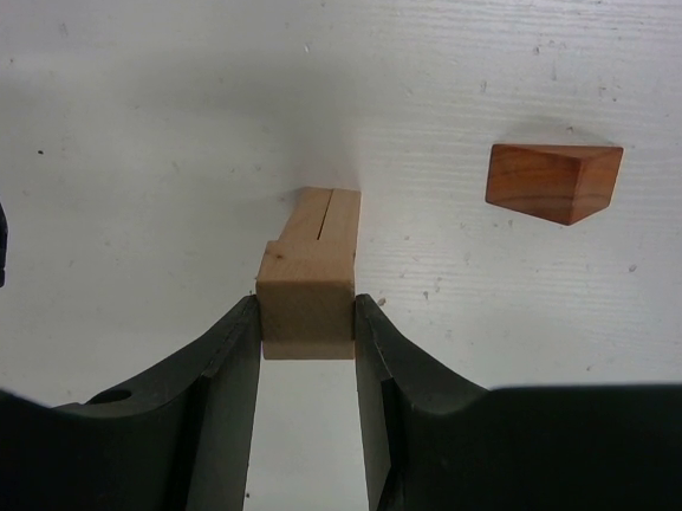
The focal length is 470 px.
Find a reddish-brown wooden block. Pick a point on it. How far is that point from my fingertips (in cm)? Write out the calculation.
Where the fingertips would meet: pixel (308, 304), depth ~ 14.9 cm
Reddish-brown wooden block: pixel (557, 183), depth ~ 20.1 cm
Ahead = object depth - fingertip depth = 20.1 - 14.9 = 5.2 cm
Right of the fingertips ~ 10.6 cm
Down from the fingertips ~ -4.5 cm
Distance = sqrt(ahead**2 + right**2 + down**2) = sqrt(5.2**2 + 10.6**2 + (-4.5)**2) = 12.6 cm
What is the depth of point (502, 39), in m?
0.203
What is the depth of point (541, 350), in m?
0.261
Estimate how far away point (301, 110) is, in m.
0.223
